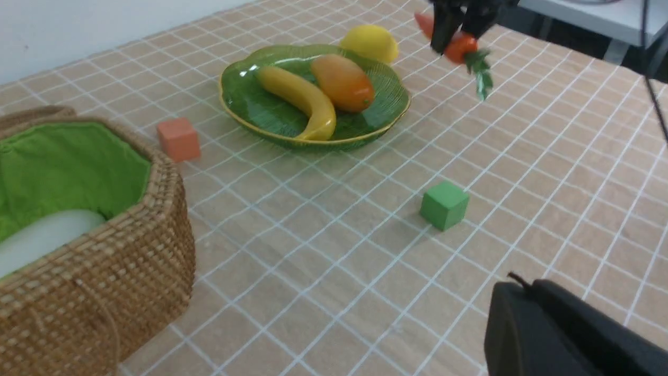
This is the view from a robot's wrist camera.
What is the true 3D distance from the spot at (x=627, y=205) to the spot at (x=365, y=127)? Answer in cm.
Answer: My estimate is 33.2 cm.
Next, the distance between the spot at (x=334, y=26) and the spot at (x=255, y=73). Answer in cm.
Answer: They're about 28.8 cm apart.
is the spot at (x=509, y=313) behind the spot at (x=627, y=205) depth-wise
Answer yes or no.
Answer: No
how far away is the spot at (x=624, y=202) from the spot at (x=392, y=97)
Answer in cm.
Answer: Around 31.7 cm, point to point.
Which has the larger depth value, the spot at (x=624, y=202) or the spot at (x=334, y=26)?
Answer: the spot at (x=334, y=26)
